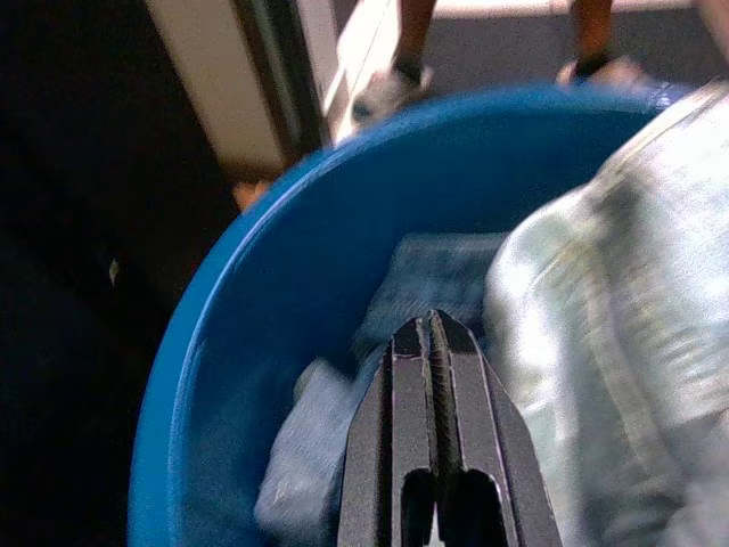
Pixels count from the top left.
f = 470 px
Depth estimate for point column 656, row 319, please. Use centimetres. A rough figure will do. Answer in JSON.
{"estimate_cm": 16}

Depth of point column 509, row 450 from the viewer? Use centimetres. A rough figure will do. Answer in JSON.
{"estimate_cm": 7}

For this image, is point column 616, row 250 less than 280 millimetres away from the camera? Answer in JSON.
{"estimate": true}

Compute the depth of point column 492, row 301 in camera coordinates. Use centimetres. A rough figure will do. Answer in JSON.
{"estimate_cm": 20}

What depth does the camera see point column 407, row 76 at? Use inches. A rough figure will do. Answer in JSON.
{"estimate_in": 47}

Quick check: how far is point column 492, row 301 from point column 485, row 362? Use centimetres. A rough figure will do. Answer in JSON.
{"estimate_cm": 11}

